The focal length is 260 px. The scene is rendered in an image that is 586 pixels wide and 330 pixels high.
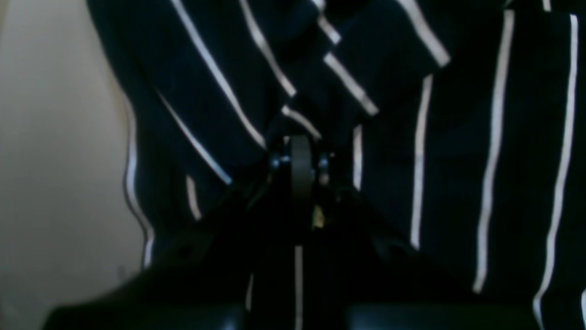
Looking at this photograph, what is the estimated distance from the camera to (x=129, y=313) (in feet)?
0.128

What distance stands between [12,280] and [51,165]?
0.329 ft

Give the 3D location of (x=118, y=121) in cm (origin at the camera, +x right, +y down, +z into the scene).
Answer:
(-8.9, -2.2, 13.1)

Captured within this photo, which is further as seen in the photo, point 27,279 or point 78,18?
point 27,279

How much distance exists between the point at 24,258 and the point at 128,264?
8.2 cm

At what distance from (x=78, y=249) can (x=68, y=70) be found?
0.347 ft

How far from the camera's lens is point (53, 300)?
6.76 inches

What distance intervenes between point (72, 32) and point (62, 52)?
1.2 cm

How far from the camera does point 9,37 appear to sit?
0.439 ft

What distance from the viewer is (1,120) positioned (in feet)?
0.476

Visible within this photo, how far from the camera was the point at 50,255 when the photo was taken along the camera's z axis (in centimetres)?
16.2

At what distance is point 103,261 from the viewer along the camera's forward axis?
6.12 inches

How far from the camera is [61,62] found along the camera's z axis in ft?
0.431

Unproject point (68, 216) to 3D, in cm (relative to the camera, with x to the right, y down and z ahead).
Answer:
(-13.5, 3.1, 15.3)

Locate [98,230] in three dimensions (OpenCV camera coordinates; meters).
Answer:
(-0.115, 0.039, 0.150)

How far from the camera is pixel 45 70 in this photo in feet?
0.439

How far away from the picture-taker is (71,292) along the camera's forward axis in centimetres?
16.7

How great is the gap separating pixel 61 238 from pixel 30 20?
0.123m

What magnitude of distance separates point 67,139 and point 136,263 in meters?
0.080
